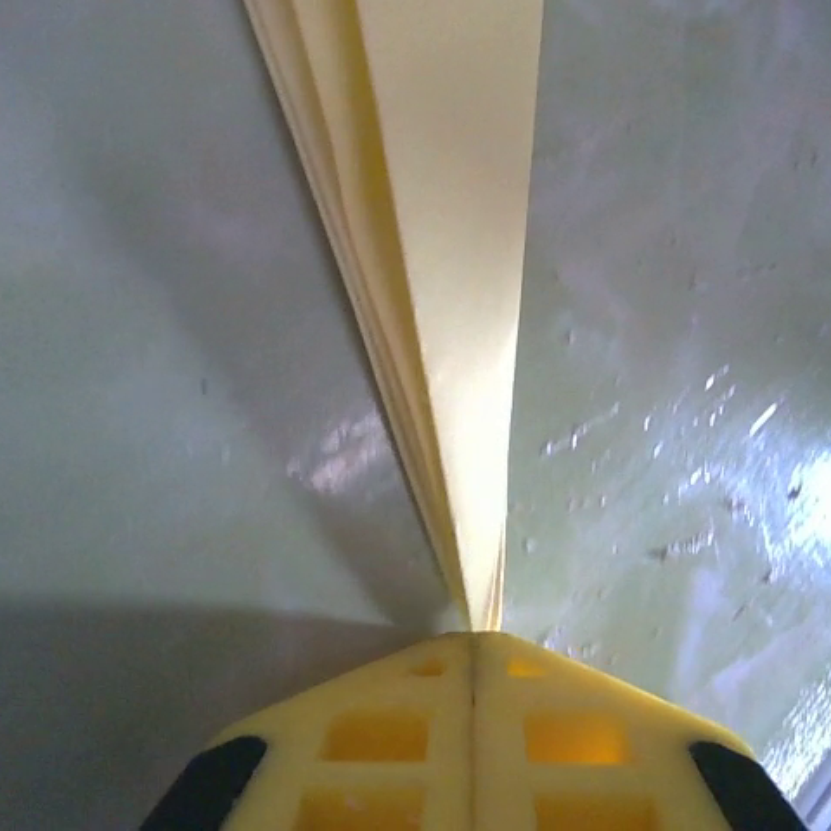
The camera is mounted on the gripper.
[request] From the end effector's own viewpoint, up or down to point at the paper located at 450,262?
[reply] Up.
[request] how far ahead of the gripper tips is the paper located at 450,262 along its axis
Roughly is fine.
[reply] 14 millimeters.
